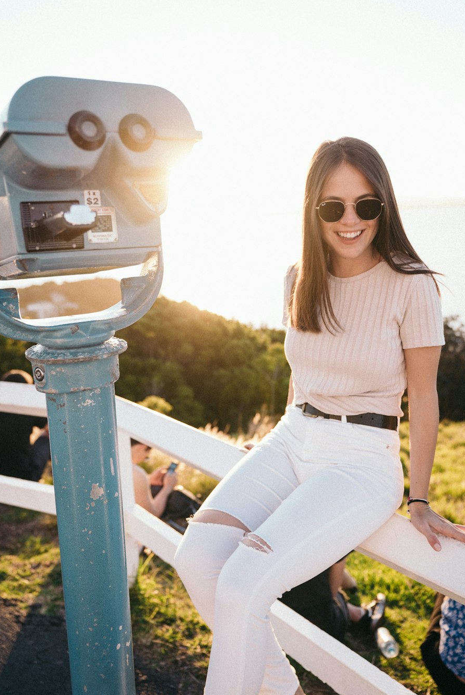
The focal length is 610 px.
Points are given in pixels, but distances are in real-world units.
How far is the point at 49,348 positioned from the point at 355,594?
2333 mm

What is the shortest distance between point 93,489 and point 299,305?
0.93 m

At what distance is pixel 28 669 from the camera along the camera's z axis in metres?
2.19

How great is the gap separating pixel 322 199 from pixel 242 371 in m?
5.82

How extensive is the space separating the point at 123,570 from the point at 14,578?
5.05 feet

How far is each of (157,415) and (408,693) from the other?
3.94 feet

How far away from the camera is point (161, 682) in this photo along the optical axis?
2.15 m

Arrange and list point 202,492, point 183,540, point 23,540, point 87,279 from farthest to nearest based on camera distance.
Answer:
point 202,492
point 23,540
point 87,279
point 183,540

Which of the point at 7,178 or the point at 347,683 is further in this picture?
the point at 347,683

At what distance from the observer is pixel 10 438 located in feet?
12.0

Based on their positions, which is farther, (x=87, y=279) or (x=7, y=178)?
(x=87, y=279)

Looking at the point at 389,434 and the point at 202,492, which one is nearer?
the point at 389,434

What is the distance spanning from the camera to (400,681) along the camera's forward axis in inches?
91.6

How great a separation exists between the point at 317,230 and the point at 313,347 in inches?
15.1

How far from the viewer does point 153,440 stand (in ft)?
7.25

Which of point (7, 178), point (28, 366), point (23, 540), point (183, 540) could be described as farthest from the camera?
point (28, 366)

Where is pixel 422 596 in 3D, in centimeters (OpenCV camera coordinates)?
(92, 120, 300)

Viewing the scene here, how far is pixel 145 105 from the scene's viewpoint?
1.21 metres

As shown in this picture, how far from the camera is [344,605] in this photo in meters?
2.51

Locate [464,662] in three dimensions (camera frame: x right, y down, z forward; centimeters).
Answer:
(78, 106, 209)

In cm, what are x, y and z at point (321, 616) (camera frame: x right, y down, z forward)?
(34, 102, 235)

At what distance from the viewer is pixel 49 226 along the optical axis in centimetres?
119

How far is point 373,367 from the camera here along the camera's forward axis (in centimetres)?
185
